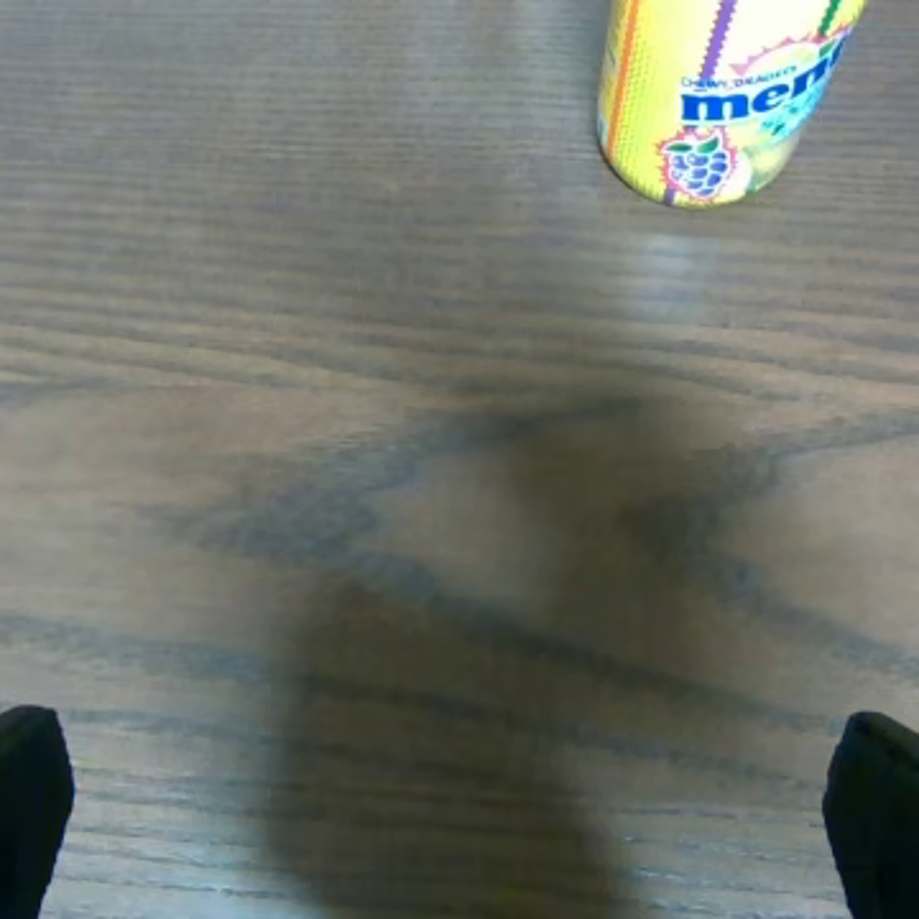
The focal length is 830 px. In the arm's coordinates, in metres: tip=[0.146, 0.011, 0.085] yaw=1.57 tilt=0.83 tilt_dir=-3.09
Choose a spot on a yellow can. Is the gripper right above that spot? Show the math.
Yellow can: at (721, 100)
Spot straight below the gripper: (457, 765)
Gap right in the picture ≈ 0.064 m
Gap up in the picture ≈ 0.149 m
Picture right, in the arm's axes = (cos(yaw), sin(yaw)) = (cos(1.57), sin(1.57)) = (0.001, 1.000)
Picture up, in the arm's axes = (-sin(yaw), cos(yaw)) = (-1.000, 0.001)
Move = gap right · picture right + gap up · picture up = 0.064 · (0.001, 1.000) + 0.149 · (-1.000, 0.001) = (-0.149, 0.064) m
Goal = tip + move = (0.146, 0.011) + (-0.149, 0.064) = (-0.003, 0.075) m
Length of the move = √((-0.149)² + 0.064²) = 0.162 m
Lined up (within 0.02 m)? 0.162 ≥ 0.02, so no
